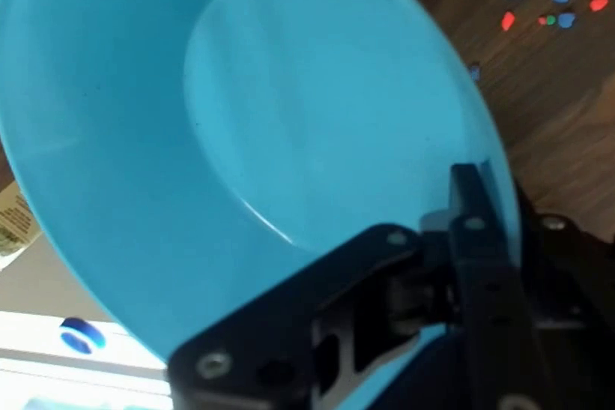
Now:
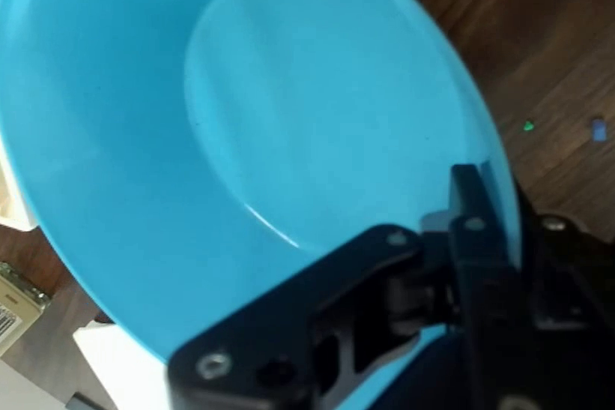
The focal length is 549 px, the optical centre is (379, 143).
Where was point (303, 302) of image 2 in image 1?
on the gripper
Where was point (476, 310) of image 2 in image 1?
on the gripper
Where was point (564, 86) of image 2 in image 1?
[452, 41]
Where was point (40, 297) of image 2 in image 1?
hidden
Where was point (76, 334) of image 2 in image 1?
hidden
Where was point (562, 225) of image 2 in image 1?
on the gripper
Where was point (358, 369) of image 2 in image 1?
on the gripper
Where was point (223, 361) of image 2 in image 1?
on the gripper
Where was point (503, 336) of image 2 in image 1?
on the gripper
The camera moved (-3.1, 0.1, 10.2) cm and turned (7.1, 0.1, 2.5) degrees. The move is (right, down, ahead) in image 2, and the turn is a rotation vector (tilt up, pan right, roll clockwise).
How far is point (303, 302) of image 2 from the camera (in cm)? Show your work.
Match in image 1: it moves with the camera, so can't triangulate
Depth ≈ 9.9 cm
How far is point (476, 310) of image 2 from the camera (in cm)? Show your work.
Match in image 1: it moves with the camera, so can't triangulate
Depth ≈ 9.0 cm
